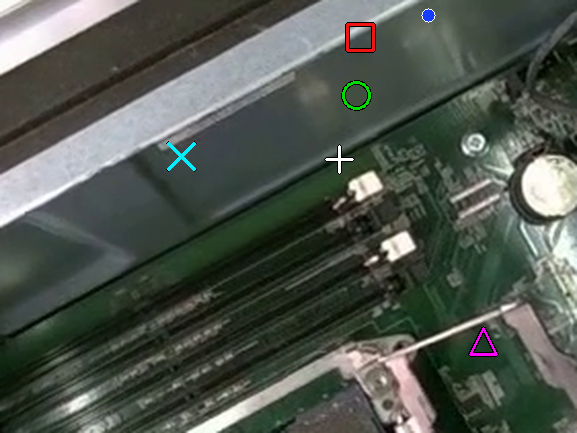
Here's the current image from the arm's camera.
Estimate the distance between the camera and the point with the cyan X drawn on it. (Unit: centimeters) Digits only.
17.1
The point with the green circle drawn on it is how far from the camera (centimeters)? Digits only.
20.0
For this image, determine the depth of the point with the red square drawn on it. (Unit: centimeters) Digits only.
11.8
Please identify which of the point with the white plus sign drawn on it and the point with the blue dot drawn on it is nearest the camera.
point with the blue dot drawn on it
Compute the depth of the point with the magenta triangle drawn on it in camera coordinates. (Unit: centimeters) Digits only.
25.6
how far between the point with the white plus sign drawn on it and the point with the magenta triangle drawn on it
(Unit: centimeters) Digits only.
7.4
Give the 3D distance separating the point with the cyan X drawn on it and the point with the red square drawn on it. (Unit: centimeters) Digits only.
6.3
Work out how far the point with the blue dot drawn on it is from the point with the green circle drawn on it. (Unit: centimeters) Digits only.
6.5
